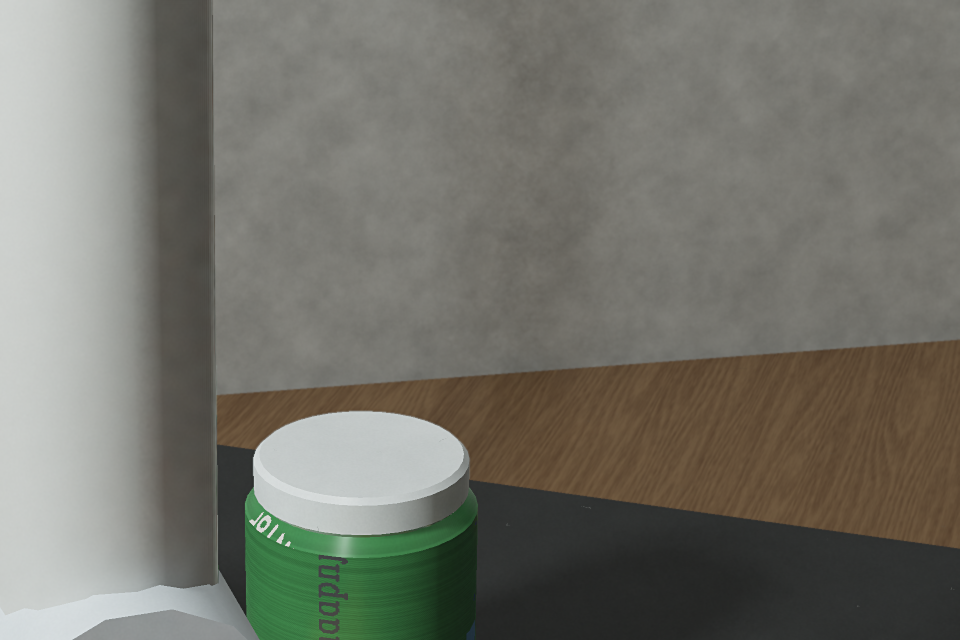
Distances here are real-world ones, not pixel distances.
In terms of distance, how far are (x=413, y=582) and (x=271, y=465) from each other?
6.4cm

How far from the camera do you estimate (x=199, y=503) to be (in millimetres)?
714

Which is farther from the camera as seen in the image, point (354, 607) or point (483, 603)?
point (483, 603)

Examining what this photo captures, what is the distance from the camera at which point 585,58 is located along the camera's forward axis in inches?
137.55

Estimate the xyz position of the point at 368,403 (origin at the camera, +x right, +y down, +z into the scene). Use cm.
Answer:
(-14.1, 10.6, 353.6)

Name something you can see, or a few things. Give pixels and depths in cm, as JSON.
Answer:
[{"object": "jar", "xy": [361, 531], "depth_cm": 94.5}]

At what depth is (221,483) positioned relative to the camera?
1.210 meters

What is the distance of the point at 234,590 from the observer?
111.9 centimetres

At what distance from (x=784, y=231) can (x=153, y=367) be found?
9.846ft

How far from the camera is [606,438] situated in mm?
3451

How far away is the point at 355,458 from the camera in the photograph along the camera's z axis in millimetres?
971

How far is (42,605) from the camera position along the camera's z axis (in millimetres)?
709

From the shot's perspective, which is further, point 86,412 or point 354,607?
point 354,607

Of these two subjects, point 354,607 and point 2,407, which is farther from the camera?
point 354,607

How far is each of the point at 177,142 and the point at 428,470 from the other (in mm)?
312

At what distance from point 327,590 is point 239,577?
7.26 inches

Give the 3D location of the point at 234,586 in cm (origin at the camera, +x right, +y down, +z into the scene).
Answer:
(-9.8, 10.7, 112.2)

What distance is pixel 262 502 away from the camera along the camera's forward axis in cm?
96.4
